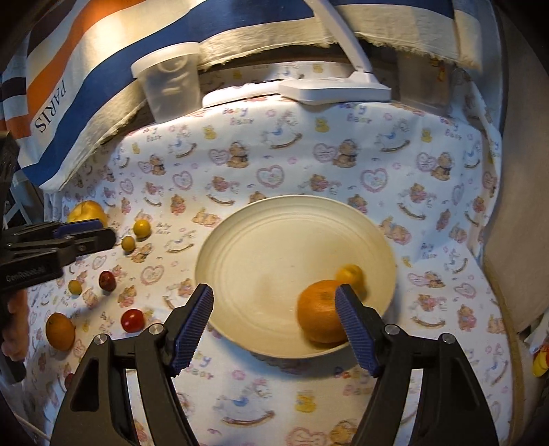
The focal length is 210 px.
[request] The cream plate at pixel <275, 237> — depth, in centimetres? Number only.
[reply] 24.4
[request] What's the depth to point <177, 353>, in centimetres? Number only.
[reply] 6.3
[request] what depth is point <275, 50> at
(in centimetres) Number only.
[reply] 24.0
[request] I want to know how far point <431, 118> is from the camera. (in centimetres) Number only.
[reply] 16.9
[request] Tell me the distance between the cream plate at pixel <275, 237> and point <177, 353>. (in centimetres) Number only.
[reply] 18.9
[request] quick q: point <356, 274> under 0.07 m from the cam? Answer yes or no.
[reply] no
